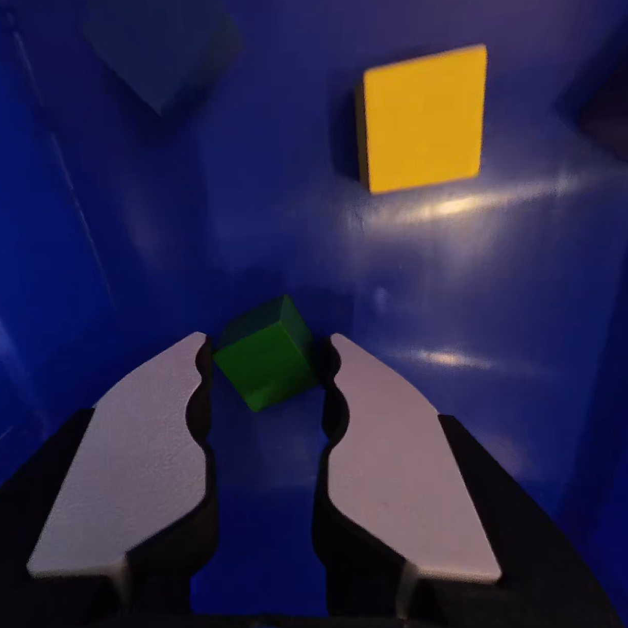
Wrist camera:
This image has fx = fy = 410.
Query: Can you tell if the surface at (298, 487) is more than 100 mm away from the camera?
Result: yes
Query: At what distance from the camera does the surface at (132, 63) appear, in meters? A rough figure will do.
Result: 0.10 m
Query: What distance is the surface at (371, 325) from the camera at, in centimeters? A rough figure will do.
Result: 15 cm
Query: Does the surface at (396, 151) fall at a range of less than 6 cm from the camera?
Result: no
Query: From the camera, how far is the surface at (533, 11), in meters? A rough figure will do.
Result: 0.12 m
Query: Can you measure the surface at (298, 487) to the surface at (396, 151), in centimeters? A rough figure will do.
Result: 14 cm
